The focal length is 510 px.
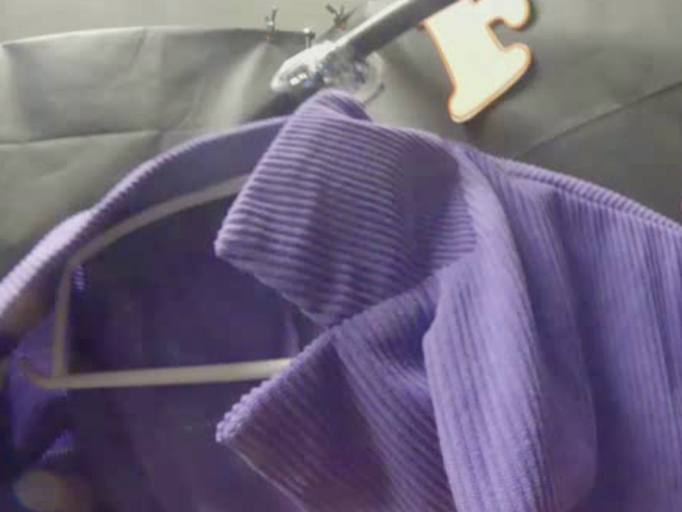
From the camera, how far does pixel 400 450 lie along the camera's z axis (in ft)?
0.39

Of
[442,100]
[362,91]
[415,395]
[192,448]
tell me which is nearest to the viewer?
[415,395]

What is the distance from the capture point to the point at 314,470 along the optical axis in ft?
0.39

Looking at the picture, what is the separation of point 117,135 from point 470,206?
779 millimetres

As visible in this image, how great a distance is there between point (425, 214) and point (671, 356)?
93 mm

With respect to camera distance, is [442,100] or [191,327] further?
[442,100]

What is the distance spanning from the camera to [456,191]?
0.14m

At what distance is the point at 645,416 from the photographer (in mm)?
125

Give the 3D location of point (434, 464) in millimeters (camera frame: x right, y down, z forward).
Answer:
(22, 61, 118)

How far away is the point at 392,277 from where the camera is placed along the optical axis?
0.13 meters

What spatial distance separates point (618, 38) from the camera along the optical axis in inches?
18.96

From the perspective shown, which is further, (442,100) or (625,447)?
(442,100)

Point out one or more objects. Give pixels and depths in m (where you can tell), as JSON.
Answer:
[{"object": "pale hanger", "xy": [161, 373]}, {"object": "purple ribbed garment", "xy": [504, 389], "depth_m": 0.105}]

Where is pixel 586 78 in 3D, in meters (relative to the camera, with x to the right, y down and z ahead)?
(0.267, -0.253, 0.515)

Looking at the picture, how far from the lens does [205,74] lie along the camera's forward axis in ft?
2.87

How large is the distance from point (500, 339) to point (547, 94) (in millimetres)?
557

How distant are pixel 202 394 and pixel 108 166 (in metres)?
0.67

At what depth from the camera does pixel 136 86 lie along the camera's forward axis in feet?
2.65
